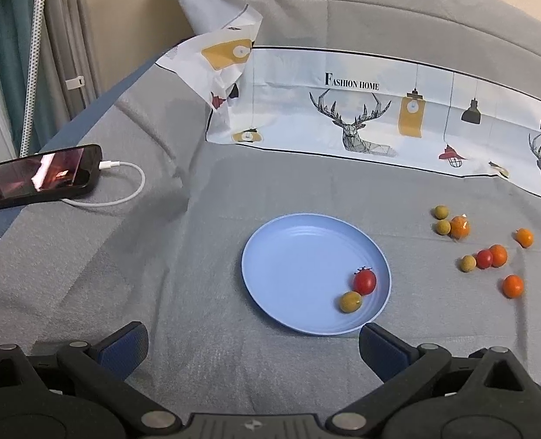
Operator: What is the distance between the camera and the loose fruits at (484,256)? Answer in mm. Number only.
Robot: 447
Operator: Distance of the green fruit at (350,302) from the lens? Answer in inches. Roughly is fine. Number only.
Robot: 15
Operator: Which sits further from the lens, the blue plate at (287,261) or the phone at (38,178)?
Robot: blue plate
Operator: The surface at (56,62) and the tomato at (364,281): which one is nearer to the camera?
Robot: tomato at (364,281)
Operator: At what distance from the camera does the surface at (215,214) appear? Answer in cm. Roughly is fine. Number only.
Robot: 50
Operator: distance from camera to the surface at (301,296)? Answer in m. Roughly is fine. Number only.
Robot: 0.40
